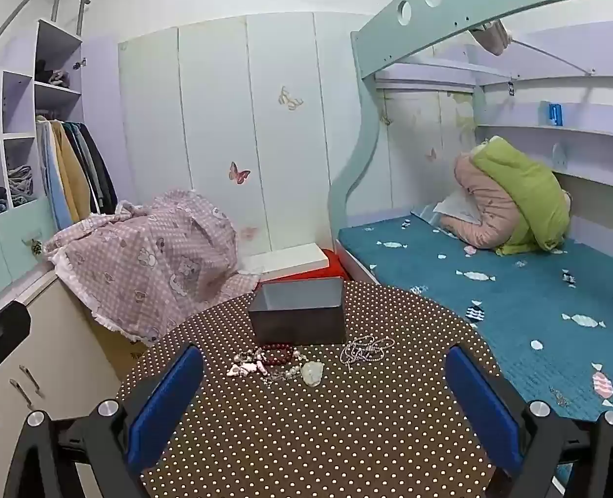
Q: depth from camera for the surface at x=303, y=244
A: 181.9 cm.
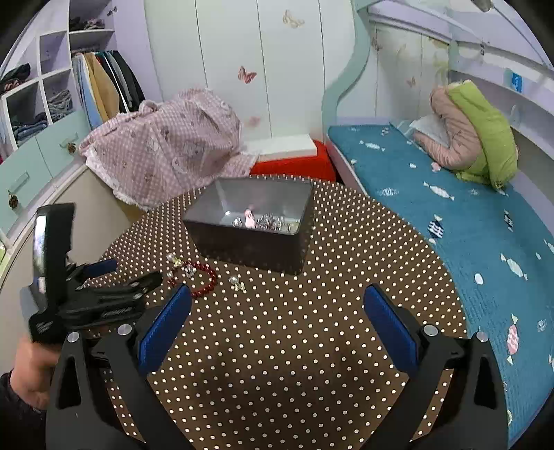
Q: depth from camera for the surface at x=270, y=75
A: 115.6 cm.
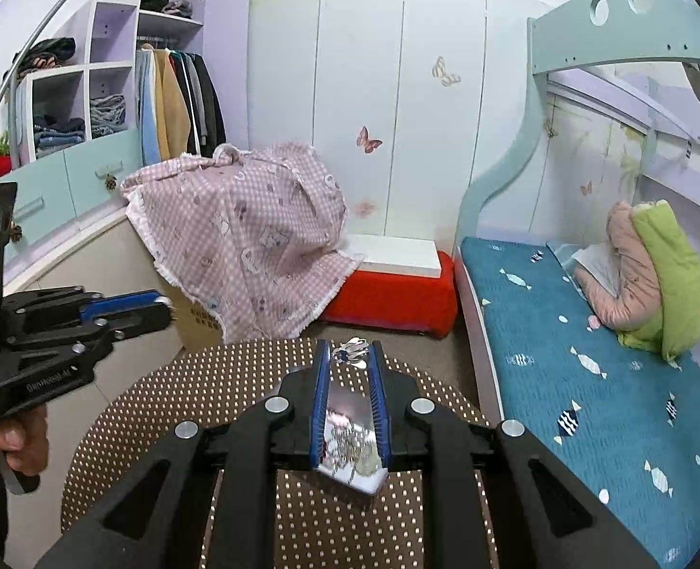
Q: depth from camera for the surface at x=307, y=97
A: 120.4 cm.
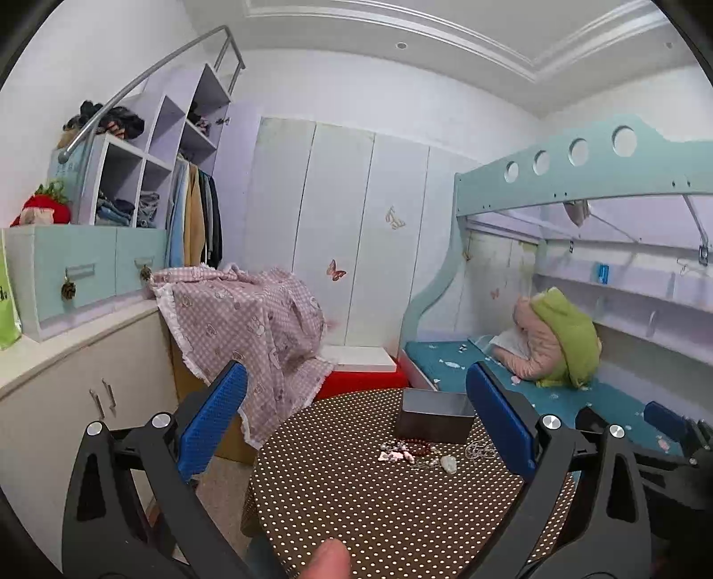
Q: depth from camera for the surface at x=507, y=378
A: 133.7 cm.
